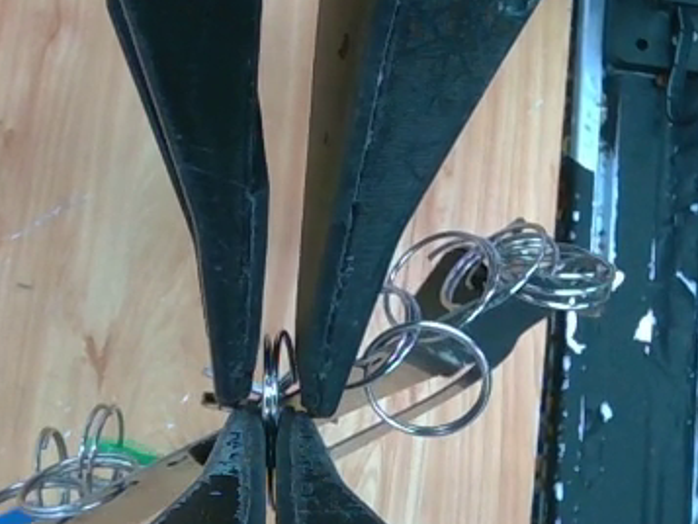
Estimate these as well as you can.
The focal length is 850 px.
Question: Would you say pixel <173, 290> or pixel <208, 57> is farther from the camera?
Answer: Pixel <173, 290>

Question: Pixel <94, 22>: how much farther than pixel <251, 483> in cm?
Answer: ~30.3 centimeters

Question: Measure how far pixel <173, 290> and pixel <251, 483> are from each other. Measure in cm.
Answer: ~28.7 centimeters

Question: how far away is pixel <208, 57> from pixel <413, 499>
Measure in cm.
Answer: ~30.9 centimeters

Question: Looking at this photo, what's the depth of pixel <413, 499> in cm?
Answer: ~37.6 centimeters

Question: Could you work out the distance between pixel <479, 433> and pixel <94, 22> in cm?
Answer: ~26.7 centimeters

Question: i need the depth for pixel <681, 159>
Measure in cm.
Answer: ~42.7 centimeters

